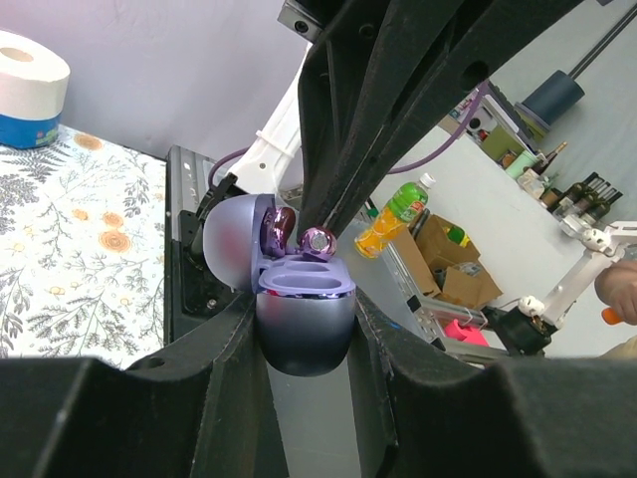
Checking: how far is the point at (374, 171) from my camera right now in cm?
13.6 cm
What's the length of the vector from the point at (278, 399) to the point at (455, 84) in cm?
43.1 cm
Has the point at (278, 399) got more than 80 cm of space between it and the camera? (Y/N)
N
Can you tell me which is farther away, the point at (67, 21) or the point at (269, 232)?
the point at (67, 21)
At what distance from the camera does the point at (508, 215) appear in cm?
225.4 cm
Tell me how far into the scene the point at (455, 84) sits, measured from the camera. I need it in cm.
12.4 cm
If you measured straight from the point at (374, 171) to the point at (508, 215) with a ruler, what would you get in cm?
240.2 cm
